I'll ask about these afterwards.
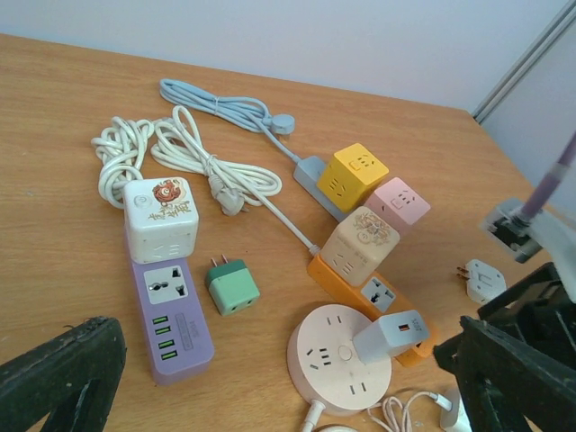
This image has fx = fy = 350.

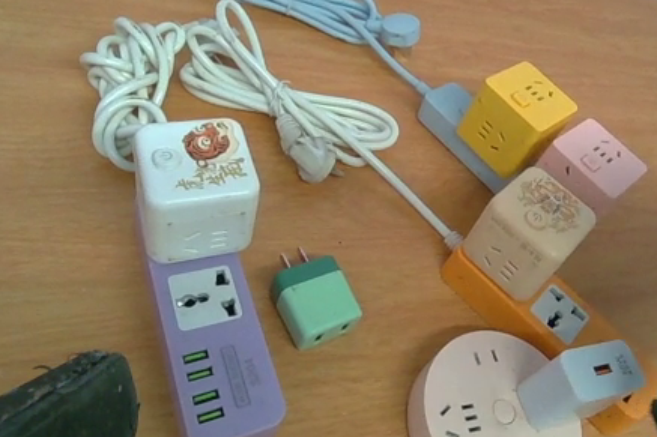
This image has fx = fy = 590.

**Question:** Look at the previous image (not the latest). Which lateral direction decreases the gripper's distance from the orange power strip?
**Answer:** right

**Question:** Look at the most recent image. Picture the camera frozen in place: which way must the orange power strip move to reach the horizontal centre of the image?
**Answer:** left

